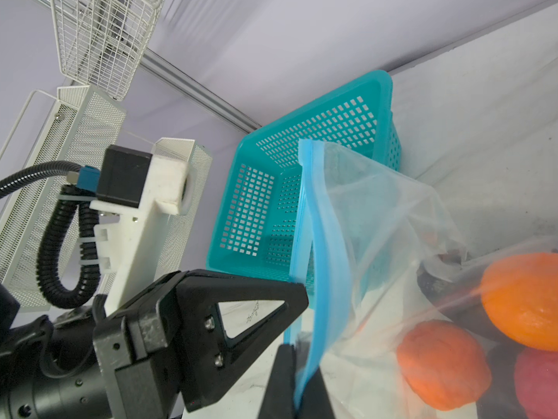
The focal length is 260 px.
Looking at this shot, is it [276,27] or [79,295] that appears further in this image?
[276,27]

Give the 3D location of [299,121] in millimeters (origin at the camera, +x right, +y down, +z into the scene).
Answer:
(34, -131, 413)

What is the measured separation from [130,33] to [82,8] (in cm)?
8.6

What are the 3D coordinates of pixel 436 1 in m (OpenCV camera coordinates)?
(0.207, -0.255, 0.326)

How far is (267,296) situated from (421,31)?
0.42m

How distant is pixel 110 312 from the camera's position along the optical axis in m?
0.14

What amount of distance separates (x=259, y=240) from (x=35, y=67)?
0.51 meters

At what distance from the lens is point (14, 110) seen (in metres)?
0.48

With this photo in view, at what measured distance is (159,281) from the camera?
0.17m

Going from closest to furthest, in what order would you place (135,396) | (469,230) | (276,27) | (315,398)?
(315,398), (135,396), (469,230), (276,27)

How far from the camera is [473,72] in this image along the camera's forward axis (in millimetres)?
313

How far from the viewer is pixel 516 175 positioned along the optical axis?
24.9cm

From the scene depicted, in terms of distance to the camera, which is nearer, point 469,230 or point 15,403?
point 15,403

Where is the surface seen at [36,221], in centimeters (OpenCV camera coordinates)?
(-33.8, 1.6, 38.3)

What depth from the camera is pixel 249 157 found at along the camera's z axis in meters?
0.55

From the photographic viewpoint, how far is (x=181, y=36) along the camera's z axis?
1.736 ft

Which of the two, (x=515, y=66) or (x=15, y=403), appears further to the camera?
(x=515, y=66)

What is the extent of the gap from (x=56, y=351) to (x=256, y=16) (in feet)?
1.56

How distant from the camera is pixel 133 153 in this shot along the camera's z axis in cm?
15.2

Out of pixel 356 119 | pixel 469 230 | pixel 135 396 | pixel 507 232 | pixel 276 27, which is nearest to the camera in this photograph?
pixel 135 396

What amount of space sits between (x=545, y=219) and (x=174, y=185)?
0.31 meters

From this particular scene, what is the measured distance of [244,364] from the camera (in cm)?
15.8

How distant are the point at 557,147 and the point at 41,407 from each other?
16.49 inches
